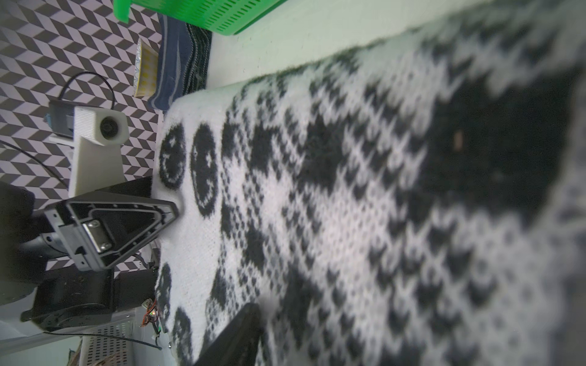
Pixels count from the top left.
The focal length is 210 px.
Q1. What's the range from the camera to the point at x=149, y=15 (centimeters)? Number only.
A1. 54.1

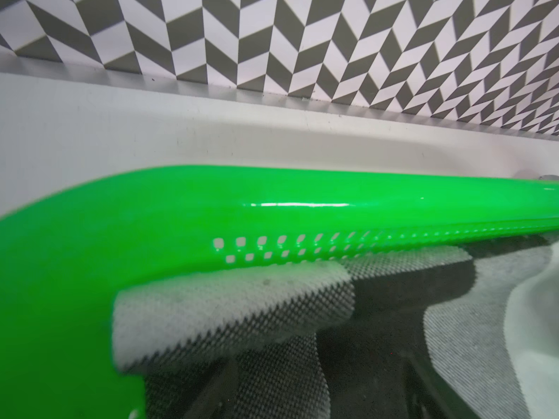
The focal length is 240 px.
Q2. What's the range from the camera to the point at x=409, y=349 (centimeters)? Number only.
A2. 14.3

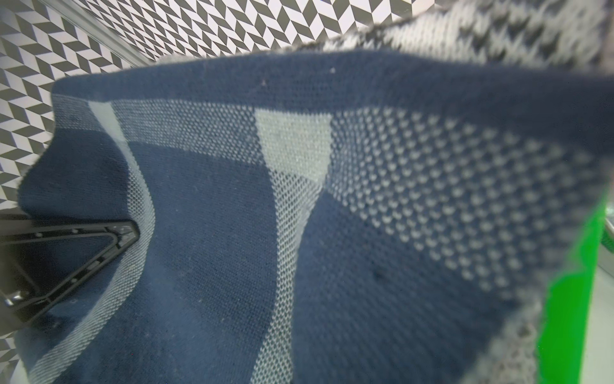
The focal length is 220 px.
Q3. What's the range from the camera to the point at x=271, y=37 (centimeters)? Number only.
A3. 34.1

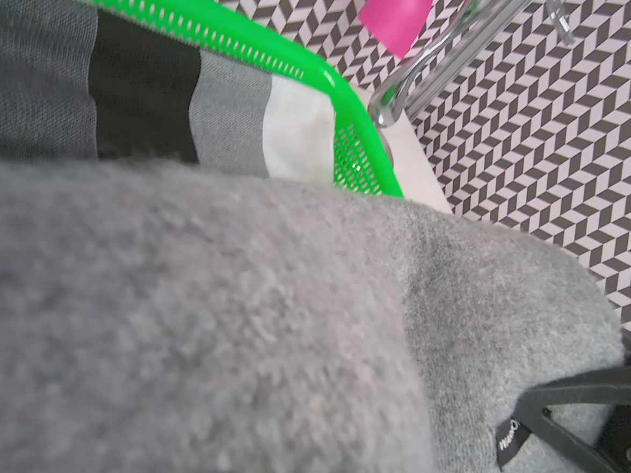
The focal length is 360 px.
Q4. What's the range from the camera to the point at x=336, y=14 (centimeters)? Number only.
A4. 58.1

